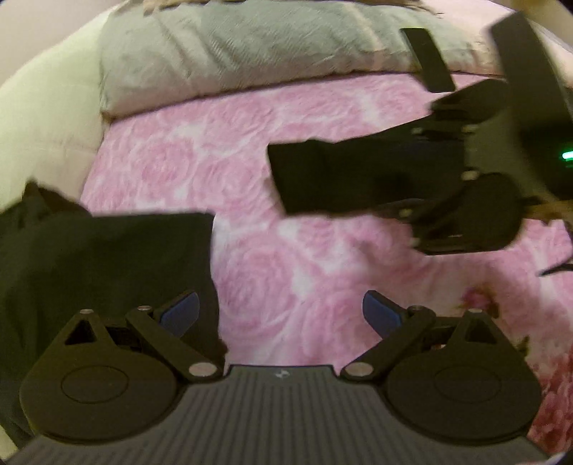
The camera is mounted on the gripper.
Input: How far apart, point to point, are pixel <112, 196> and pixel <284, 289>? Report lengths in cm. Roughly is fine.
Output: 33 cm.
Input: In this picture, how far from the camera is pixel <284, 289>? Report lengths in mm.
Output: 256 mm.
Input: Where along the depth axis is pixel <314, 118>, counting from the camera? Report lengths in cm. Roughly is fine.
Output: 39 cm.
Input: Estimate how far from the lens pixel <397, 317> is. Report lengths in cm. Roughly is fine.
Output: 10 cm.
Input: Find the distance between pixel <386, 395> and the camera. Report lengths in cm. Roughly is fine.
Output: 5 cm.
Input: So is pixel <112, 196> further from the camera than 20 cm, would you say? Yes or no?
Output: Yes.
